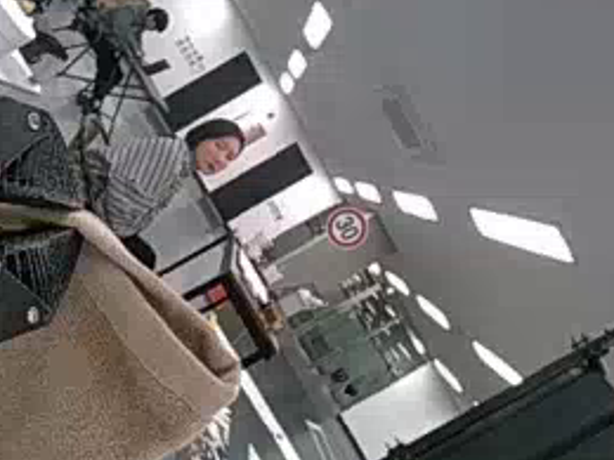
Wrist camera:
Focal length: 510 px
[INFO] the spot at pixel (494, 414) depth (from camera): 6.1ft.
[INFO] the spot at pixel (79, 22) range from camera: 14.3ft.
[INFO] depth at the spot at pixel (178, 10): 22.1ft.
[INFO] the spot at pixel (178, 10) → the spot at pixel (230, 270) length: 19.8ft.
